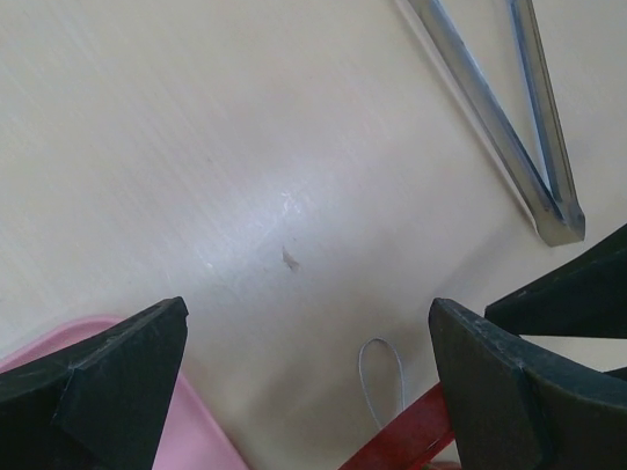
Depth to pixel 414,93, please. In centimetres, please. 31 cm
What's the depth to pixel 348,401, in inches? 10 in
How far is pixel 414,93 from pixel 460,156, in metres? 0.05 m
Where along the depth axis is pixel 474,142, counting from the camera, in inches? 12 in
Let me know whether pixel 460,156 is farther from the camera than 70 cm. no
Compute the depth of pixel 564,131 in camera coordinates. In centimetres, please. 34 cm
